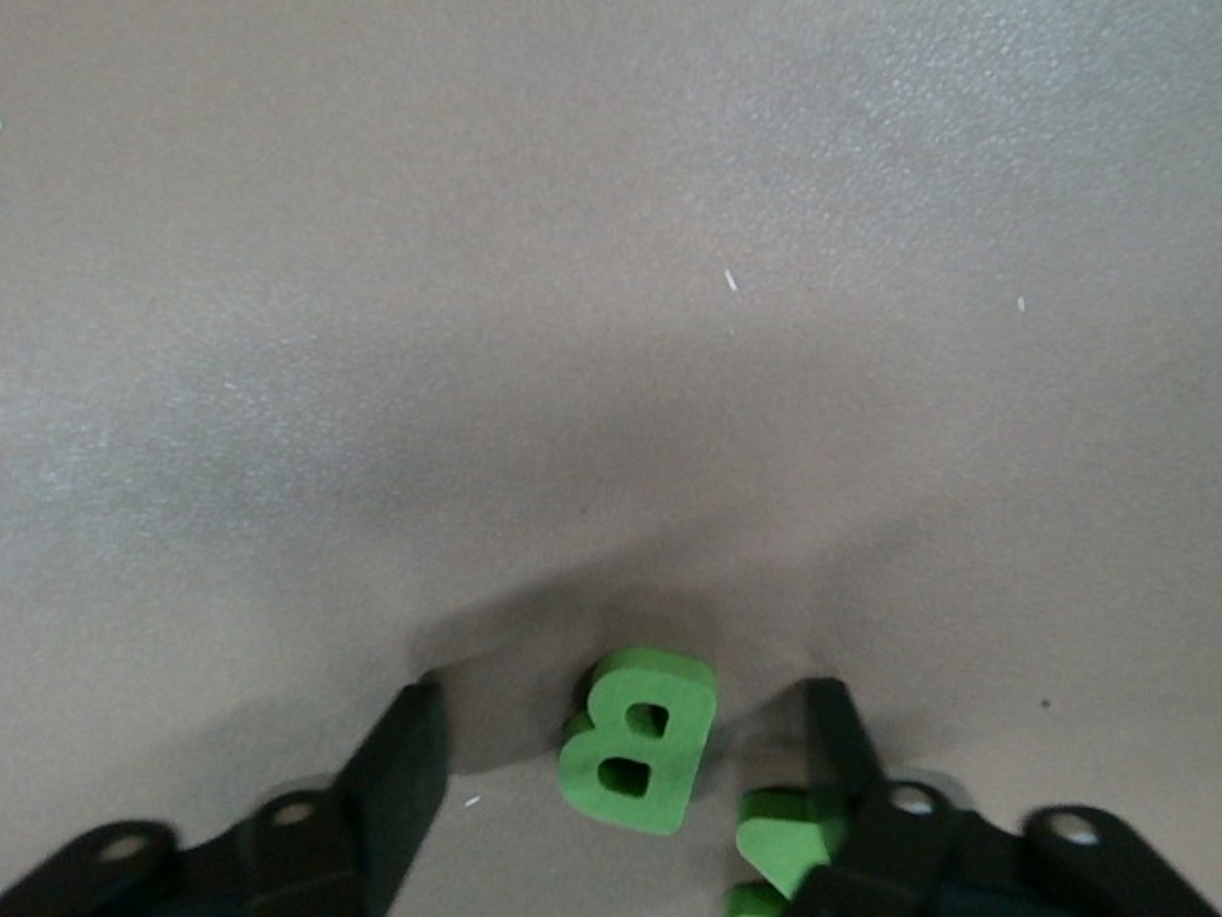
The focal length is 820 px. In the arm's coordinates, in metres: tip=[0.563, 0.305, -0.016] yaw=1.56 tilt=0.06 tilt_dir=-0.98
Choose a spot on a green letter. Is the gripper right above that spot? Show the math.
Green letter: pixel (627, 764)
Going straight down, the gripper lands at: (624, 711)
Error right in the image ≈ 0.002 m
Error up in the image ≈ -0.006 m
Image right, in the arm's axes = (cos(yaw), sin(yaw)) = (cos(1.56), sin(1.56)) = (0.011, 1.000)
Image up, in the arm's axes = (-sin(yaw), cos(yaw)) = (-1.000, 0.011)
Move = error right × image right + error up × image up = 0.002 × (0.011, 1.000) + (-0.006) × (-1.000, 0.011) = (0.006, 0.002) m
Goal = tip + move = (0.563, 0.305) + (0.006, 0.002) = (0.569, 0.307) m
Distance to move = √(0.006² + 0.002²) = 0.006 m
Lined up (within 0.02 m)? 0.006 < 0.02, so yes
